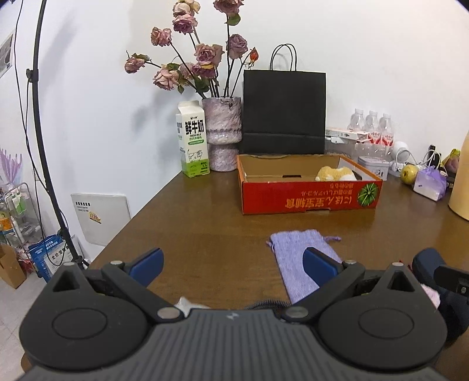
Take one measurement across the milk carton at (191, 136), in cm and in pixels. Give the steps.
Actual size: about 23.3 cm
Endpoints: (189, 101), (195, 176)
Size in pixels = sqrt((195 - 189)^2 + (176 - 101)^2) = 75 px
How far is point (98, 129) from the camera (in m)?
0.826
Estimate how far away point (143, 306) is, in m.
0.061
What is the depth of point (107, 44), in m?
0.660
